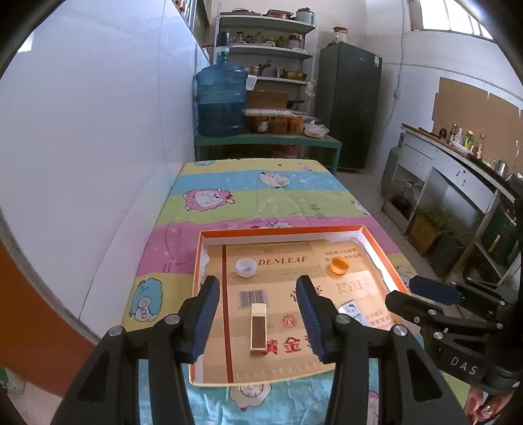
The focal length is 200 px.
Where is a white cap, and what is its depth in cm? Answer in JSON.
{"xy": [245, 266], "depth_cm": 28.6}
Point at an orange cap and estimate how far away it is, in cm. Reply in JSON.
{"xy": [339, 265], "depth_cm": 30.0}
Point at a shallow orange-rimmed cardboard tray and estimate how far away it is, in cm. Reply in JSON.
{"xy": [294, 230], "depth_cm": 33.9}
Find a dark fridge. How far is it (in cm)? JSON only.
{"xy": [349, 101], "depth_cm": 160.4}
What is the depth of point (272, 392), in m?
0.161
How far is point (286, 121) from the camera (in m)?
0.992
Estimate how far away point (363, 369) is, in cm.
4.8
